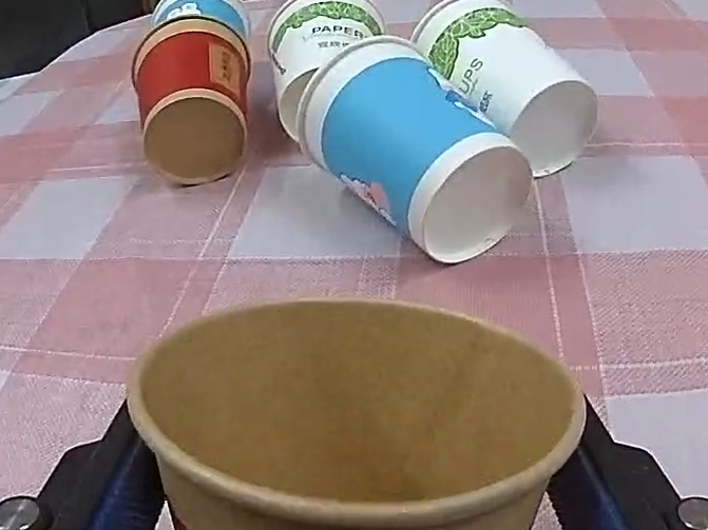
Longest visible extent of the blue cup at x=400, y=139? Reply in plain English.
Answer:
At full length, the blue cup at x=400, y=139 measures close to 0.103 m.
check: width of the blue cup at x=400, y=139 < 0.09 m? (Y/N)
Answer:
Y.
Tell me how far into the scene the red cup at x=189, y=62 sits, measured from the camera. Reply in plain English.
Answer:
The red cup at x=189, y=62 appears at a camera distance of 0.328 m.
camera to the blue cup at x=400, y=139 distance pls
Reply in plain English.
Answer:
The estimated depth of the blue cup at x=400, y=139 from the camera is 0.237 m.
How far apart are the red cup at x=189, y=62 and the blue cup at x=400, y=139 in real space, point to point? Reply in plain English.
Answer:
The red cup at x=189, y=62 and the blue cup at x=400, y=139 sit about 0.149 m from each other.
